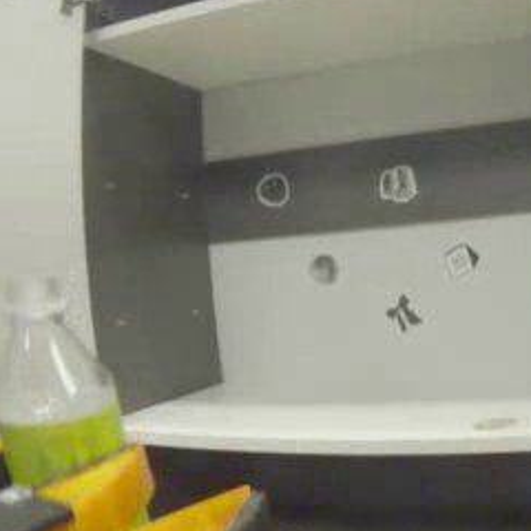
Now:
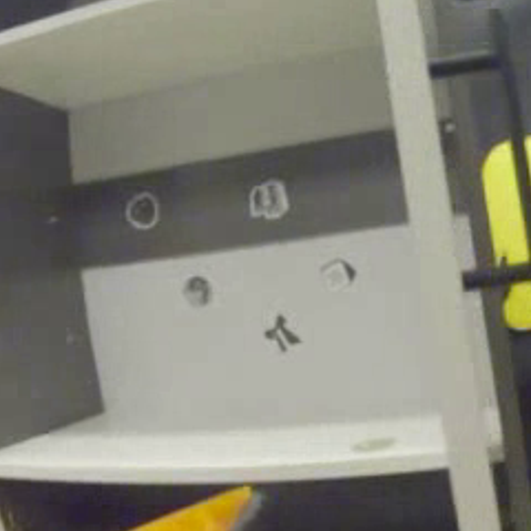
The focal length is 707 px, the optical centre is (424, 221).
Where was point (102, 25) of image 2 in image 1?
[242, 13]
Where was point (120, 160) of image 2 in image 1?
[252, 141]
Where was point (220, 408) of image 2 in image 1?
[338, 383]
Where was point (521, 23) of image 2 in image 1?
out of view
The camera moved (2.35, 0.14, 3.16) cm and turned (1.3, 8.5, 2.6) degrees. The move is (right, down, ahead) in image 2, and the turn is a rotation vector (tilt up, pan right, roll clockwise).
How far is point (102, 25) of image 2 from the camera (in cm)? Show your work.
Match in image 1: (242, 13)
Lens distortion: too large to triangulate
Depth: about 60.4 cm
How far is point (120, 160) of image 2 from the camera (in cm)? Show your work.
Match in image 1: (252, 141)
Lens distortion: too large to triangulate
Depth: about 85.1 cm
